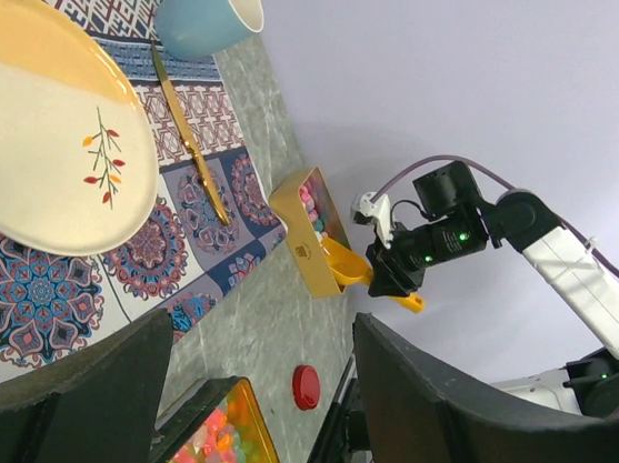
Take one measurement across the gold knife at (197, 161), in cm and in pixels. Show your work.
Real size ≈ 20.3 cm
Edge pixels: (152, 54), (225, 225)
Size in pixels = √((225 − 152)² + (225 − 54)²) = 186 px
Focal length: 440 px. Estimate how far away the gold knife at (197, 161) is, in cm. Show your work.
Depth = focal length × real size ÷ size in pixels = 440 × 20.3 ÷ 186 = 48.0 cm
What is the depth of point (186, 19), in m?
0.459
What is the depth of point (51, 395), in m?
0.076
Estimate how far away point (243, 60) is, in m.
0.658
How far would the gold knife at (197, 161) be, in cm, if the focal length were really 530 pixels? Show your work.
Depth = focal length × real size ÷ size in pixels = 530 × 20.3 ÷ 186 = 57.8 cm
